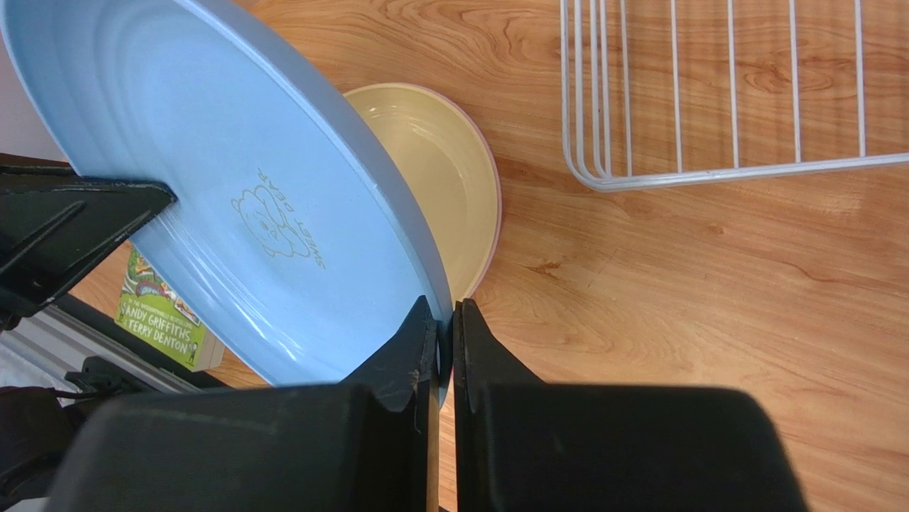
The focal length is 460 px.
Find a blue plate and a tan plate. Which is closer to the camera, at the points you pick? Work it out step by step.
Blue plate: pixel (181, 102), depth ≈ 16.8 cm
Tan plate: pixel (430, 137), depth ≈ 36.0 cm
Compare the depths: 16.8 < 36.0
Closer: blue plate
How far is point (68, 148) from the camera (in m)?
0.200
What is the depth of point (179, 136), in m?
0.188
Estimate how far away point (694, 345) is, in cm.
29.5
